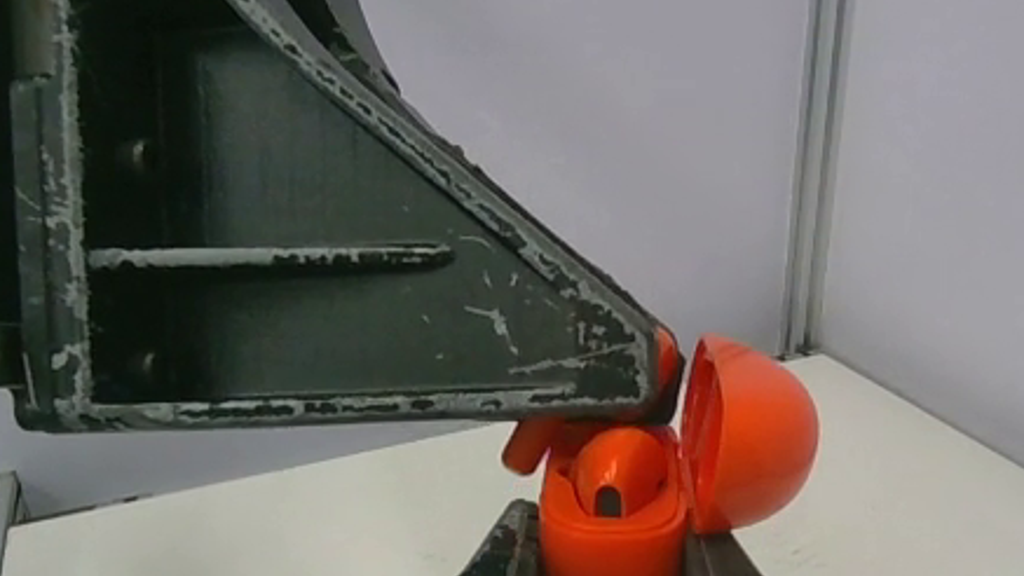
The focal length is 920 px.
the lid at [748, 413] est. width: 19 mm
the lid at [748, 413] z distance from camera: 119 mm
